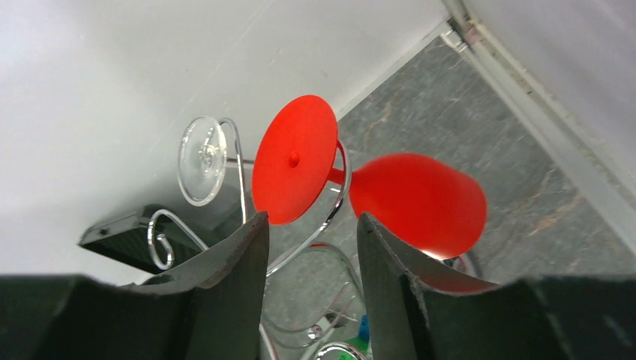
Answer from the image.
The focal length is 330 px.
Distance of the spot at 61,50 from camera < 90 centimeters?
Yes.

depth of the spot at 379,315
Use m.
Looks like 0.098 meters.

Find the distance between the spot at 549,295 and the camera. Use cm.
It's roughly 3.3 centimeters from the lens.

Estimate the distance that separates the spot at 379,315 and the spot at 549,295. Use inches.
Close to 2.8 inches.

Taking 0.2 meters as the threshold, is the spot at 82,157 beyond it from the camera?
Yes.

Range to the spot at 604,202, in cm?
It's 34.9 centimeters away.

